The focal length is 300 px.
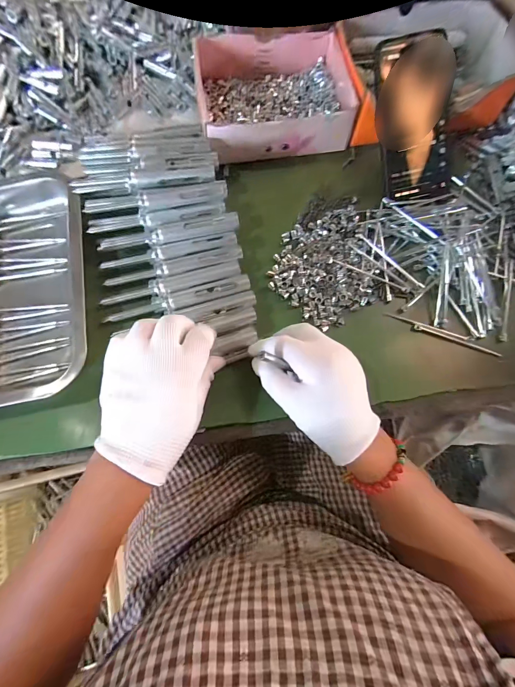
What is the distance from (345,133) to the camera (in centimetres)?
36.0

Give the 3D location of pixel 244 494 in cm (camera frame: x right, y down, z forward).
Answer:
(-1.8, 20.7, 41.2)

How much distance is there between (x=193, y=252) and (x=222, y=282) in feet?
0.160

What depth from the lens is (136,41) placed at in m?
0.409

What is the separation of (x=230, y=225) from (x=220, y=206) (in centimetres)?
2.3

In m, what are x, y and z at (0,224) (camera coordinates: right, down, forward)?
(-0.306, -0.141, 0.359)

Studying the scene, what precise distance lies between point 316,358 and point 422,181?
10.35 inches

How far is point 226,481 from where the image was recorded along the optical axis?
16.26 inches

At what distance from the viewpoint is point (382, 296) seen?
333 mm

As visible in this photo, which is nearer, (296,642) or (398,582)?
(296,642)

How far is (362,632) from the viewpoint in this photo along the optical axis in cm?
16.5

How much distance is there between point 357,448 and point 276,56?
474 mm

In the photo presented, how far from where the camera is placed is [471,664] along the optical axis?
6.01 inches

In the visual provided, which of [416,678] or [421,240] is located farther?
[421,240]

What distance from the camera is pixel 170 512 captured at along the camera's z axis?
390mm

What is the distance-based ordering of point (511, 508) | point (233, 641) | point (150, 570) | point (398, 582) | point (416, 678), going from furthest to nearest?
1. point (511, 508)
2. point (150, 570)
3. point (398, 582)
4. point (233, 641)
5. point (416, 678)

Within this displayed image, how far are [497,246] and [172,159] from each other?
1.213 feet

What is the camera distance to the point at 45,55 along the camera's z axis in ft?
1.264

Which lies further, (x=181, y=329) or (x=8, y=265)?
(x=8, y=265)

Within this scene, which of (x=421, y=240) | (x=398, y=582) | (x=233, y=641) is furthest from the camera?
(x=421, y=240)

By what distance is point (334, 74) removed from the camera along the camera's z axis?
14.63 inches

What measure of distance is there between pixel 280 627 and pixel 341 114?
452 mm

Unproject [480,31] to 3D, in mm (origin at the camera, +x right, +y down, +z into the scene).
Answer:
(284, -397, 385)
